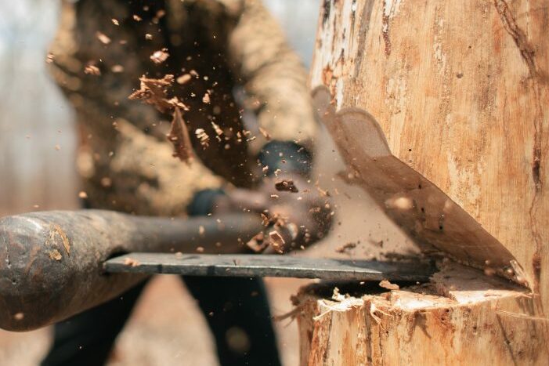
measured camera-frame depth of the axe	14.9 inches.
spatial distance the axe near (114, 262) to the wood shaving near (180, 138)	4.2 inches.
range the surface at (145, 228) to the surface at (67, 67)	7.9 inches.
